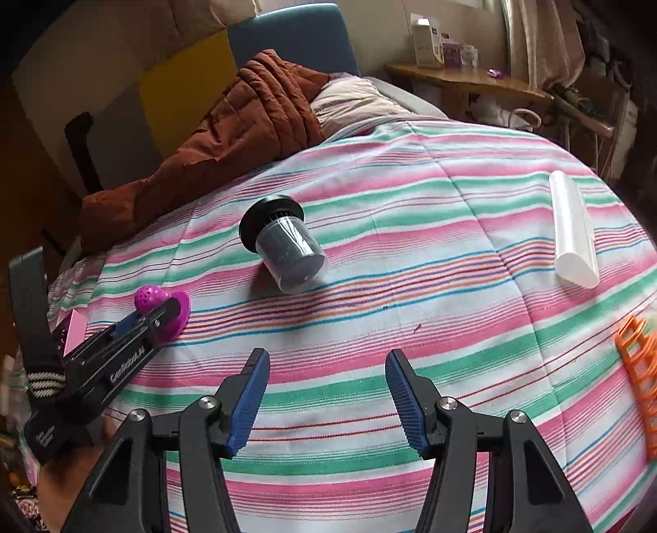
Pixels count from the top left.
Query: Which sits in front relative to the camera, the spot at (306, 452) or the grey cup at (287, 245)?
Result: the spot at (306, 452)
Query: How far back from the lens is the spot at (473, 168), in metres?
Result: 0.240m
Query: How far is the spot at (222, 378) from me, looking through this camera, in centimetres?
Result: 16.5cm
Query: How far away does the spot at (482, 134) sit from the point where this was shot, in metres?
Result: 0.283m
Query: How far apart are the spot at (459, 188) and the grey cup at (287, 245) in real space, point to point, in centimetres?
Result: 19.0cm
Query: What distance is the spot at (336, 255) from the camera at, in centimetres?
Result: 20.9cm
